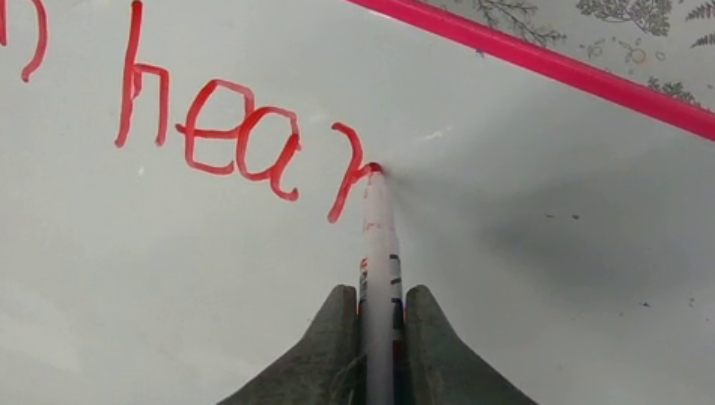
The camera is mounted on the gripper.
(1) Looking at this photo, is the surface at (21, 65) or the surface at (557, 50) farther from where the picture was taken?
Solution: The surface at (557, 50)
(2) For this image, is the surface at (48, 360) less than 600 millimetres away from the camera?
Solution: Yes
(3) camera to the surface at (623, 121) distance pls
A rough figure will do. Don't use digits.
Solution: One hundred sixty-three millimetres
